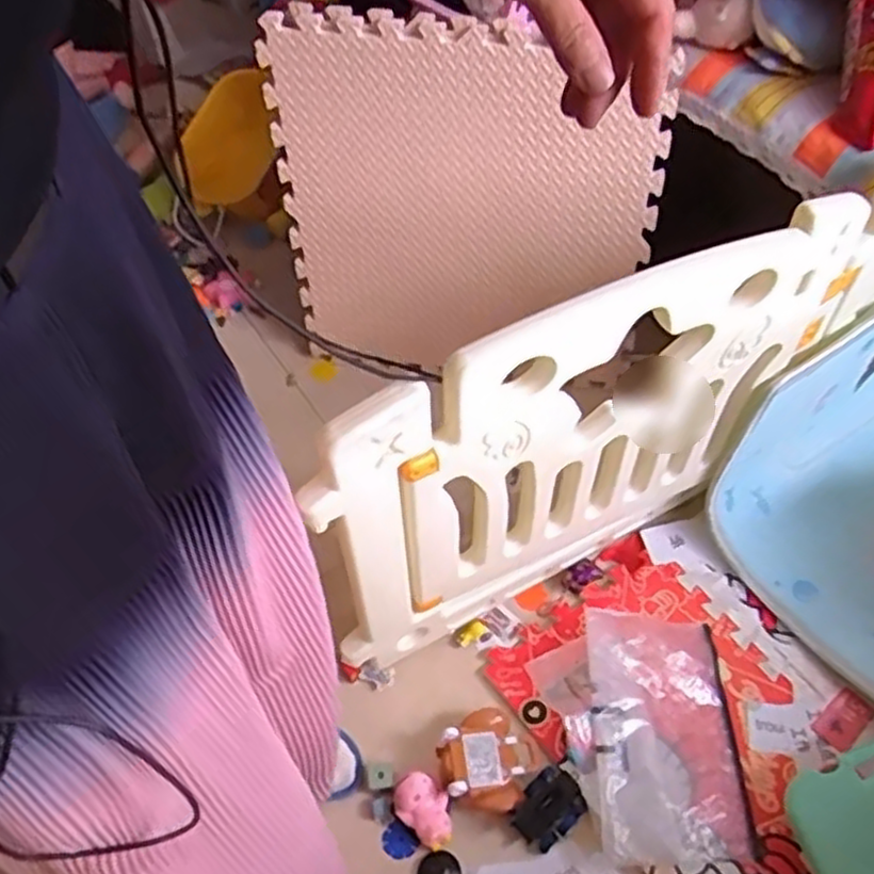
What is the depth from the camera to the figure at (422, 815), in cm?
106.6
